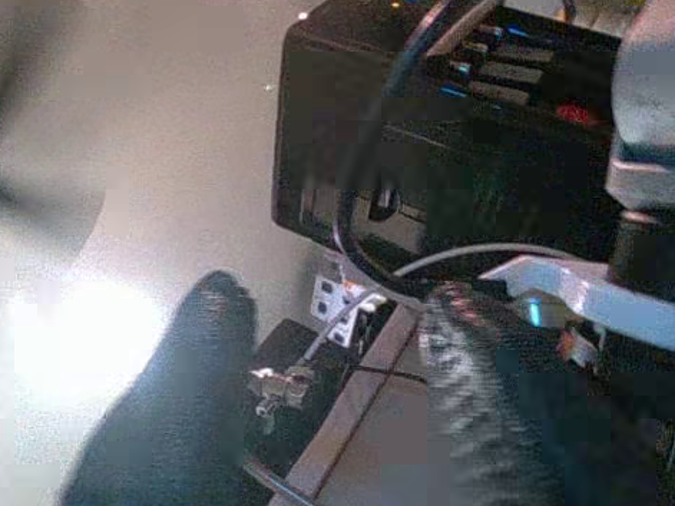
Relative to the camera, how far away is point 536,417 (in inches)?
2.84

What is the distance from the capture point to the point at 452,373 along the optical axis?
0.289 ft

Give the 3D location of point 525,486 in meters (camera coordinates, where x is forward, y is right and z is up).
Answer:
(0.069, 0.022, -0.027)

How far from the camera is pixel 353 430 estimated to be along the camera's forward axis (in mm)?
808

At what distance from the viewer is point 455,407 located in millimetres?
84

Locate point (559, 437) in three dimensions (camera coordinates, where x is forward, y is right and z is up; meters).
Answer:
(0.069, 0.026, -0.022)

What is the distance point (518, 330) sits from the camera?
8.5 centimetres

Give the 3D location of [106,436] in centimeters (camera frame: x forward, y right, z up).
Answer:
(6.7, -2.7, -2.2)

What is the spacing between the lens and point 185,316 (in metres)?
0.09

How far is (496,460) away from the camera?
0.07 m

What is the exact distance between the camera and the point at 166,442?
0.212ft

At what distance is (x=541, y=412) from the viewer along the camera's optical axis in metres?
0.07
